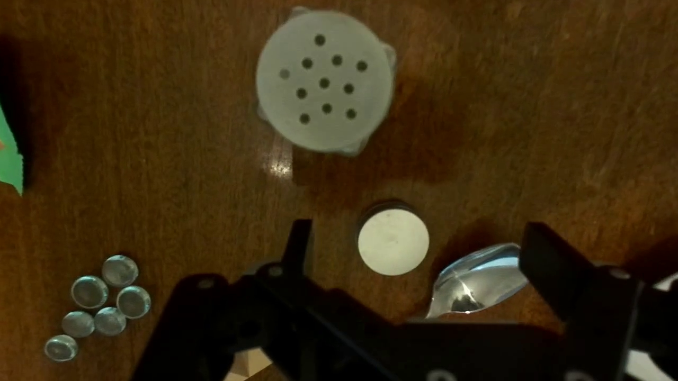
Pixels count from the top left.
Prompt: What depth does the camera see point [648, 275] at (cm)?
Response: About 24.6 centimetres.

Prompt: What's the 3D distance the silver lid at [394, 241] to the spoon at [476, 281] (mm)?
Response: About 53 millimetres.

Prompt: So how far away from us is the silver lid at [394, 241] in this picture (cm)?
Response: About 22.5 centimetres.

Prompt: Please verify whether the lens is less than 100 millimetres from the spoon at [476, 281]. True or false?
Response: False.

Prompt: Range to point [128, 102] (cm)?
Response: About 21.1 centimetres.

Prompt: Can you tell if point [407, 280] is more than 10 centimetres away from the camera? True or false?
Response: True.

